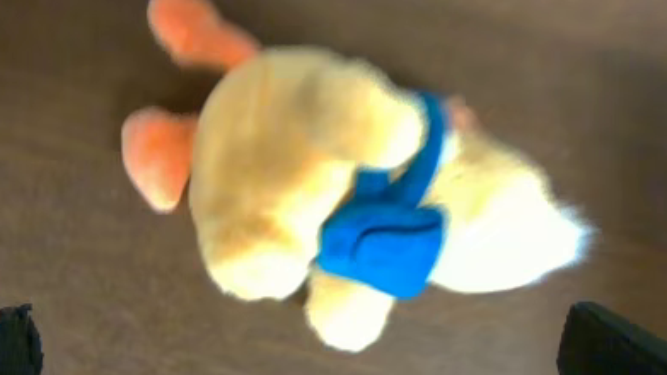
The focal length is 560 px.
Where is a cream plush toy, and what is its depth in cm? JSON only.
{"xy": [307, 128], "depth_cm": 14.4}
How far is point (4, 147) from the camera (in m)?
0.193
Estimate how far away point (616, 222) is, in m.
0.222
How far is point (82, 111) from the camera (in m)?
0.200
